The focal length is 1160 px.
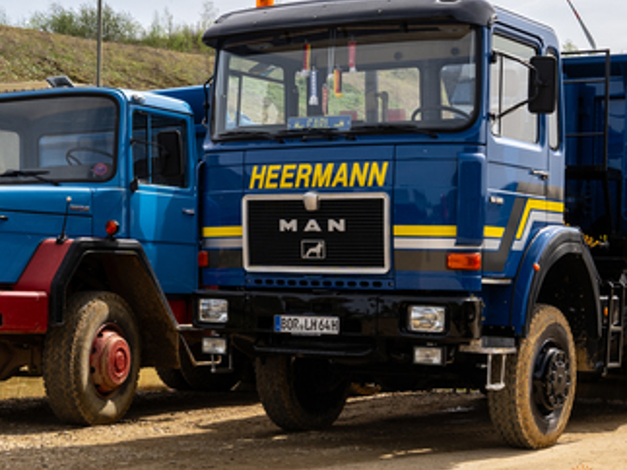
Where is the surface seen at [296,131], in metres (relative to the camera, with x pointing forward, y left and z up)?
(8.51, 0.13, 0.76)

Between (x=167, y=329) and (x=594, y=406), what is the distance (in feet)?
16.0

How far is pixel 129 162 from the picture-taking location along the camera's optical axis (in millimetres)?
10193

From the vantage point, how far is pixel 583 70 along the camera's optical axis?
1132cm

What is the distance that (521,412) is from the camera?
8.59 metres

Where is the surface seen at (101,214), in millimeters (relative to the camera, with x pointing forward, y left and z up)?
(10010, 1845, 177)

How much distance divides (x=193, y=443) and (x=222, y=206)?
1.97 meters

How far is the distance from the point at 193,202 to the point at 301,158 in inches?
110

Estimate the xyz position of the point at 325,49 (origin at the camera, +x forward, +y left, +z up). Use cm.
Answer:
(859, -9, 138)

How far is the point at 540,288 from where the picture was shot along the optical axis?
8977 millimetres

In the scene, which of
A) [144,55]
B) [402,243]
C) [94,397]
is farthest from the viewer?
[144,55]

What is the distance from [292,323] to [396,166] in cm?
138

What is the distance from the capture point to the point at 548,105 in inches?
327

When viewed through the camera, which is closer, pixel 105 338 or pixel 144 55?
pixel 105 338

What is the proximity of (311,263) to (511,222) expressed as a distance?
1457 mm

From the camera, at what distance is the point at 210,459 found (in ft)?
27.9

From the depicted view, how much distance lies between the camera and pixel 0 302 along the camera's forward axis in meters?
9.13

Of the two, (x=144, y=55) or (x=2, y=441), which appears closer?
(x=2, y=441)

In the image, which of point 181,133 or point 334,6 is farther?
point 181,133

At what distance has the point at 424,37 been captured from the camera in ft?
27.2

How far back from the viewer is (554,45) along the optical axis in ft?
30.8

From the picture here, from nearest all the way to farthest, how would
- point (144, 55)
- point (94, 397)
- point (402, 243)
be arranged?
point (402, 243), point (94, 397), point (144, 55)

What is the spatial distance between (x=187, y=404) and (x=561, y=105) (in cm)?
504
